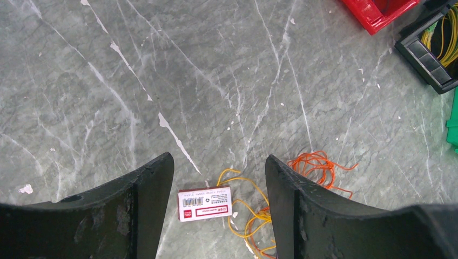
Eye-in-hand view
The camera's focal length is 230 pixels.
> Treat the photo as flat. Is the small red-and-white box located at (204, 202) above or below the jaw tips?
below
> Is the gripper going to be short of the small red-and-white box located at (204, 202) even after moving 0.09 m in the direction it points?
no
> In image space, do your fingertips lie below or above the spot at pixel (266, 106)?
below
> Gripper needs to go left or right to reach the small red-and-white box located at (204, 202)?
left
